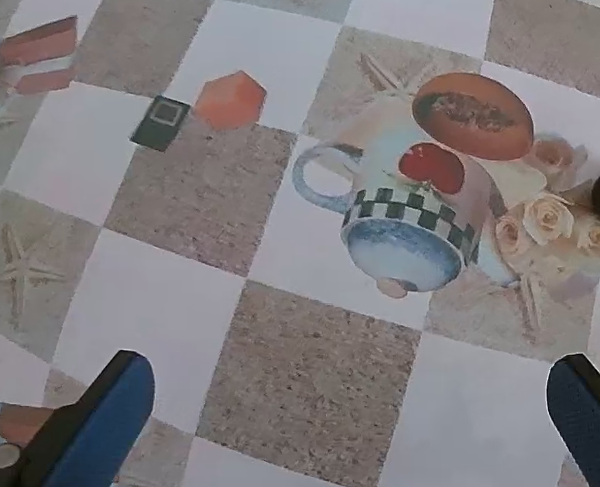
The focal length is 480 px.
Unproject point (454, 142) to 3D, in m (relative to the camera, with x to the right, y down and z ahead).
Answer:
(0.063, -0.041, 0.184)

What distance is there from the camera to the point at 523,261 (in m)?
0.169

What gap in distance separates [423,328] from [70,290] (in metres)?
0.141

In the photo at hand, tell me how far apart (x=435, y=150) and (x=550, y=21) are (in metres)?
0.102

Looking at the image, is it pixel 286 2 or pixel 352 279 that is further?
pixel 286 2

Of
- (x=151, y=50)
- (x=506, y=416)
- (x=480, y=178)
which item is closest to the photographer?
(x=506, y=416)

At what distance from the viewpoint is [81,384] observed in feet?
0.557

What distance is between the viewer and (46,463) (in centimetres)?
6.8

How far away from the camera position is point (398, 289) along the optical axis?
17.1 cm

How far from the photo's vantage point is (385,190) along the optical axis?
18.1cm

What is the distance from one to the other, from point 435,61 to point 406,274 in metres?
0.097

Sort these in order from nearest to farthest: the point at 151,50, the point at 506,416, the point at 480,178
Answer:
the point at 506,416, the point at 480,178, the point at 151,50

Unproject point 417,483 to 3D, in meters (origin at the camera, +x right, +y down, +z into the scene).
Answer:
(0.040, 0.086, 0.150)

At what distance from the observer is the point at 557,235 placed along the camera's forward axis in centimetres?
17.0

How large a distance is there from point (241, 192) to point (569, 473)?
0.554 ft

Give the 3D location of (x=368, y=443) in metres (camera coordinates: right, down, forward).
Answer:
(0.023, 0.070, 0.156)

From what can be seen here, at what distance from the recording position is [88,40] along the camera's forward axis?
0.216 meters

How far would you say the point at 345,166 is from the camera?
0.186 metres

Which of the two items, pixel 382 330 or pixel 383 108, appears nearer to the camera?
pixel 382 330

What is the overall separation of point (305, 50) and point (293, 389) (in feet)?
0.470

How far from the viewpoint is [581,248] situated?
0.548ft

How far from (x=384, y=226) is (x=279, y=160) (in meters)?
0.049

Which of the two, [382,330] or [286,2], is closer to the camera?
[382,330]
